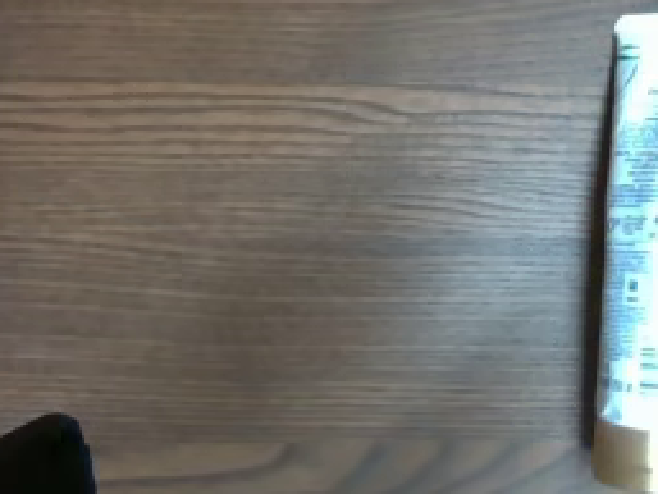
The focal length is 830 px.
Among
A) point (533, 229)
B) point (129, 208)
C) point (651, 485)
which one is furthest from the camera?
point (129, 208)

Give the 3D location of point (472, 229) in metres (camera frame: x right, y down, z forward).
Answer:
(0.067, -0.008, 0.385)

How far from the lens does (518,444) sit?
0.379 m

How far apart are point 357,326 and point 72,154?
0.153 metres

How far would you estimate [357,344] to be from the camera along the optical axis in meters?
0.391

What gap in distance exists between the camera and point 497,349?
382 millimetres

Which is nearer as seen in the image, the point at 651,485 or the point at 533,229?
the point at 651,485

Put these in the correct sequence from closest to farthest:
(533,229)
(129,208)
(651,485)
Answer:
(651,485) < (533,229) < (129,208)

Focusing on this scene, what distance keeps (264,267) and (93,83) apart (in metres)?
0.118

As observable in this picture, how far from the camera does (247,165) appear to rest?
0.401m

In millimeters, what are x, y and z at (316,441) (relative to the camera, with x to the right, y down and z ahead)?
(-4, 86, 392)

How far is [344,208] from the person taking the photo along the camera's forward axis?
0.394 metres

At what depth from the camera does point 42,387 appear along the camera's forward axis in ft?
1.346

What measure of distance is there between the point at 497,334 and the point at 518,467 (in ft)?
0.198

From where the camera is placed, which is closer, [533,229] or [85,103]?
[533,229]

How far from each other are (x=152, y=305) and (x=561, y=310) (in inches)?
7.32

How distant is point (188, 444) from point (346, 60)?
18.8cm

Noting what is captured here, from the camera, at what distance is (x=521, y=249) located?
1.251ft

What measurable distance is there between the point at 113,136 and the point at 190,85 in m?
0.042

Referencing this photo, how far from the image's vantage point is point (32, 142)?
0.416m

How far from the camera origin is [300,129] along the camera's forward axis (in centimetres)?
39.8

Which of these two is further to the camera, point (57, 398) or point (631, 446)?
point (57, 398)

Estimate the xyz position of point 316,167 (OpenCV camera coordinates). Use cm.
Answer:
(-0.5, -3.7, 39.6)
